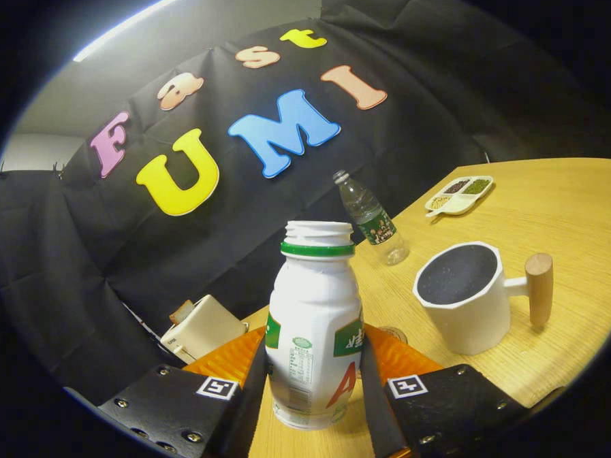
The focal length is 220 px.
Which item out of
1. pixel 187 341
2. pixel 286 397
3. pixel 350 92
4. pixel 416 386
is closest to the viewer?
pixel 416 386

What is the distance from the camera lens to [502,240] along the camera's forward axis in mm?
238

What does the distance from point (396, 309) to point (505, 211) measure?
28.1 cm

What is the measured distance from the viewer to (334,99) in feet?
2.182

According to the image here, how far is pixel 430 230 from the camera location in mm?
437

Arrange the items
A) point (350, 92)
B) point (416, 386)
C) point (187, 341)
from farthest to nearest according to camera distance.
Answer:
1. point (350, 92)
2. point (187, 341)
3. point (416, 386)

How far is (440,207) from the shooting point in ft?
1.485

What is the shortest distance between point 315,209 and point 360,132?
13.76 inches

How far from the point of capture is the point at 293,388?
0.090 meters

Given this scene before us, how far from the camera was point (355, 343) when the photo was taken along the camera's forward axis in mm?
96

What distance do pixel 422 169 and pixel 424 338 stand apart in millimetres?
704

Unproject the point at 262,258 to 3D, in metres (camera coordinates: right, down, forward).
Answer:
(-0.142, 0.112, 0.718)

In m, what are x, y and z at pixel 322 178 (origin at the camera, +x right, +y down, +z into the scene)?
(0.053, -0.186, 0.699)

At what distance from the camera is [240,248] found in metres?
0.712

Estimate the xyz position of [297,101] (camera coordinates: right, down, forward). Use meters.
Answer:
(-0.036, -0.511, 0.662)

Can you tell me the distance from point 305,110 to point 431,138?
482 millimetres

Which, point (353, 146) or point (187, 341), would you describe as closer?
point (187, 341)

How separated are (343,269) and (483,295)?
0.099 meters

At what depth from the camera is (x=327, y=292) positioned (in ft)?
0.305

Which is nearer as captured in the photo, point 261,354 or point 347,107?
point 261,354

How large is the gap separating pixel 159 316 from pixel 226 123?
90.1 centimetres

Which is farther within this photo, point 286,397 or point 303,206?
point 303,206

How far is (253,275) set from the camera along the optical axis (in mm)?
723
